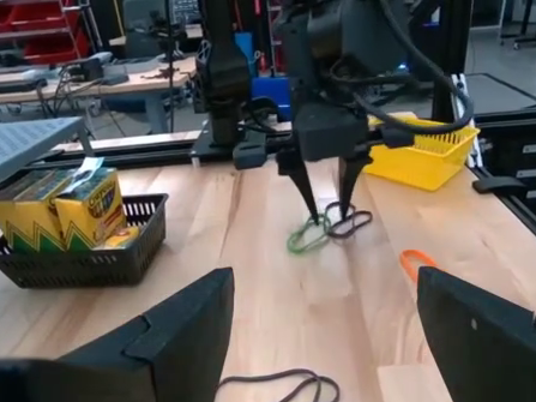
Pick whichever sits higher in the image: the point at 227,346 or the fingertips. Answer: the fingertips
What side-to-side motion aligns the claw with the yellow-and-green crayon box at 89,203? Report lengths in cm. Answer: left by 19.8 cm
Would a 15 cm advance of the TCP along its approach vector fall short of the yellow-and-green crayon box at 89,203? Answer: yep
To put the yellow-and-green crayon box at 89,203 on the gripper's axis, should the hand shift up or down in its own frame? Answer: down
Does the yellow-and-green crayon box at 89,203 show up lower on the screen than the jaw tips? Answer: nope
